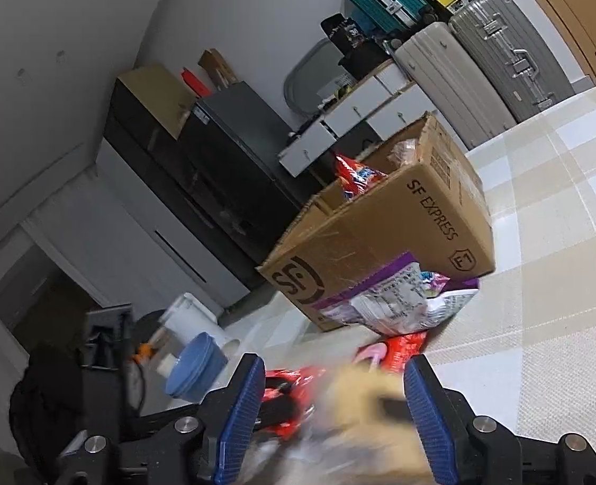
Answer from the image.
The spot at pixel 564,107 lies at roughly 0.33m from the camera.
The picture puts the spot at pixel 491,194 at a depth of 0.33m.
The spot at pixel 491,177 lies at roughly 0.36m from the camera.
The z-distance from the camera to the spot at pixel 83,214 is 3.44m.
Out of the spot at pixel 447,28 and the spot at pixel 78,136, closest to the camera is the spot at pixel 447,28.
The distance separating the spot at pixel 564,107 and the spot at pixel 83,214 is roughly 4.38m.
